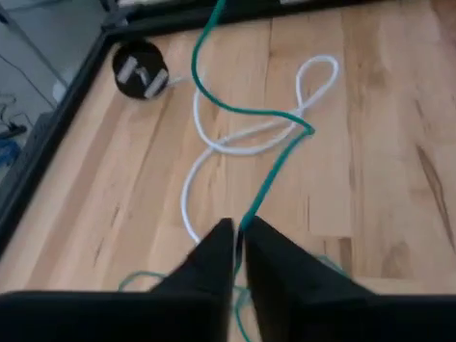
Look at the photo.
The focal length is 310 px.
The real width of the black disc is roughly 65 millimetres.
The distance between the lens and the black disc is 380 millimetres.
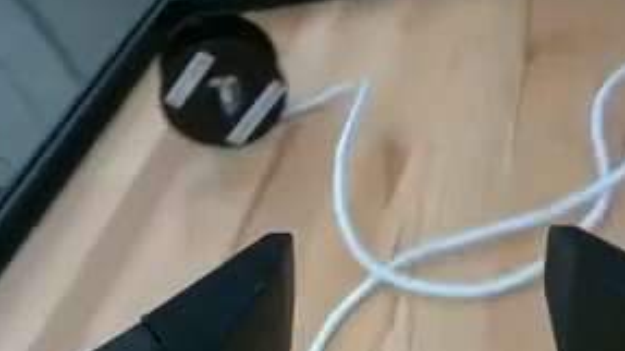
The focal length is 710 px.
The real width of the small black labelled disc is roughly 62 millimetres.
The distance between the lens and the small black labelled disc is 370 millimetres.
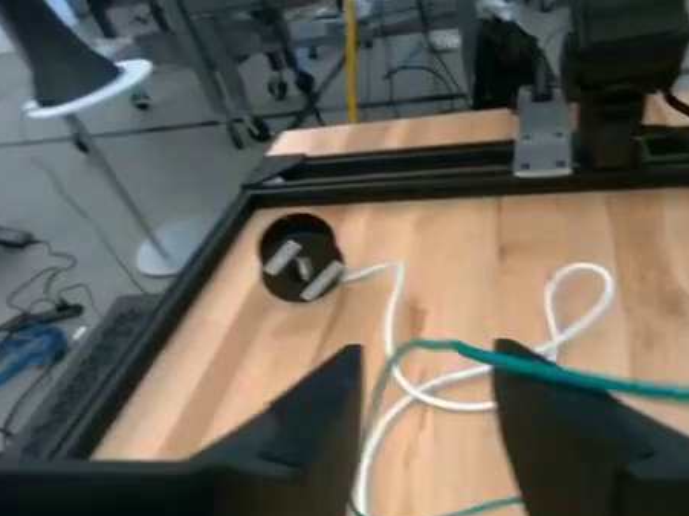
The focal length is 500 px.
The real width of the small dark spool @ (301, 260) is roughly 65 millimetres.
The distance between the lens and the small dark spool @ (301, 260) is 395 millimetres.
